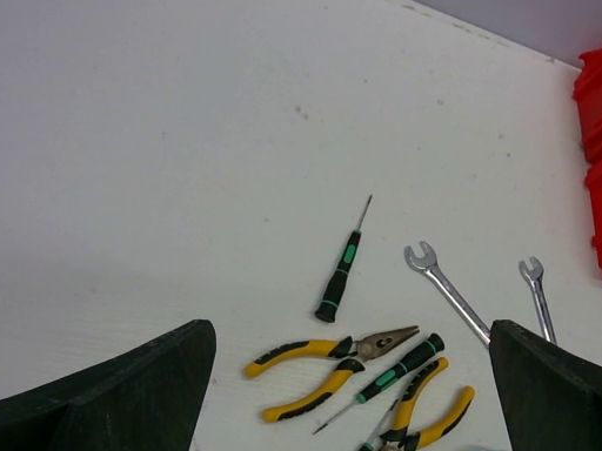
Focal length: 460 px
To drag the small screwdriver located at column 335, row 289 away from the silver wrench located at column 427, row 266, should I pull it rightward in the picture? No
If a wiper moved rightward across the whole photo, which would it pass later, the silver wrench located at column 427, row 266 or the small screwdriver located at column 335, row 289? The silver wrench
